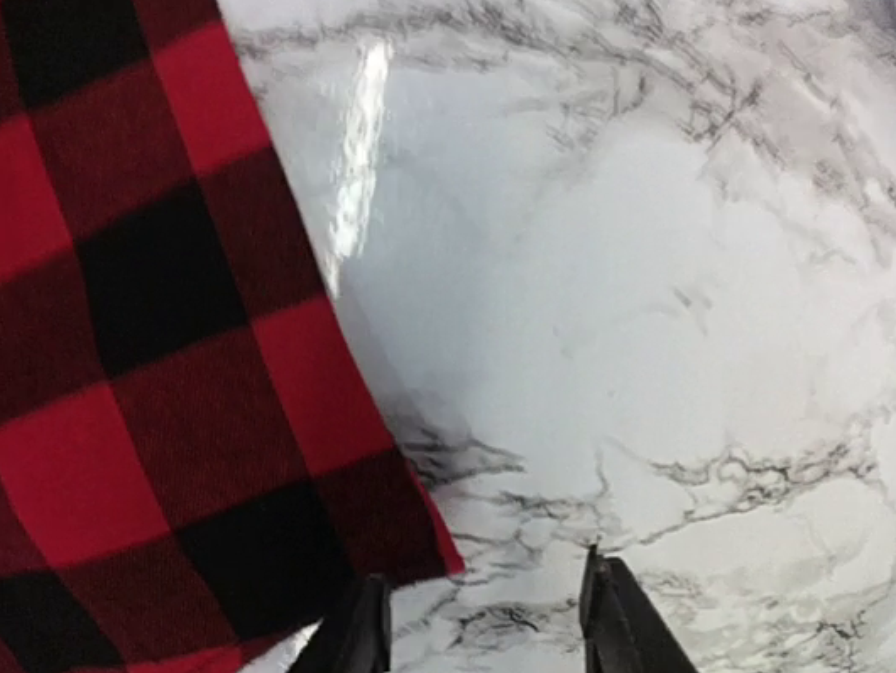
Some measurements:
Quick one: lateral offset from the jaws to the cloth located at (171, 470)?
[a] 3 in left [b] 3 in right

[a]

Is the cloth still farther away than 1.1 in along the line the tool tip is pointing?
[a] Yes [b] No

[a]

